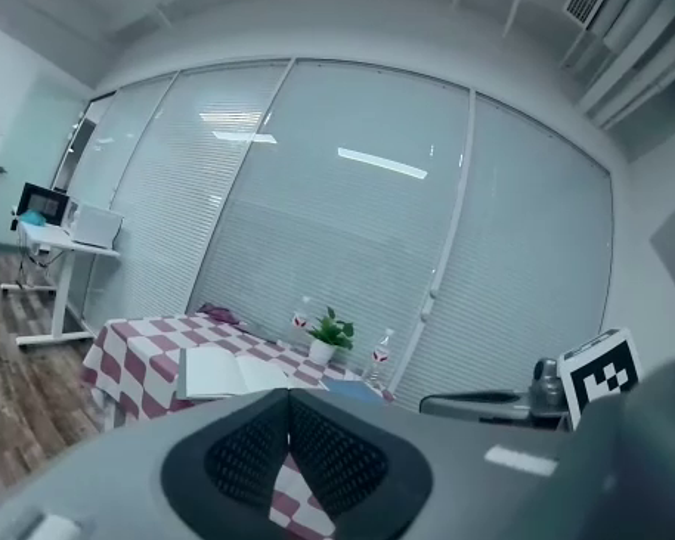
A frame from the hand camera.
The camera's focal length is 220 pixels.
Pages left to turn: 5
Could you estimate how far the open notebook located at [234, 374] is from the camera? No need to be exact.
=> 0.47 m
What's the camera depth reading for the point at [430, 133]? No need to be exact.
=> 1.06 m
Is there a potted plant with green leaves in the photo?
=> Yes, there is.
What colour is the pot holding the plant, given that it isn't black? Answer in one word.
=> White
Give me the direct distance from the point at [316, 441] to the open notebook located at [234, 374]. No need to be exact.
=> 0.49 m
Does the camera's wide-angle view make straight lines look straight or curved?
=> Curved, like a fisheye lens
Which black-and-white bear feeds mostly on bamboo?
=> The giant panda
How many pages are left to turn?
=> There are 5 pages left to turn.
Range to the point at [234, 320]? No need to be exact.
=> 0.88 m
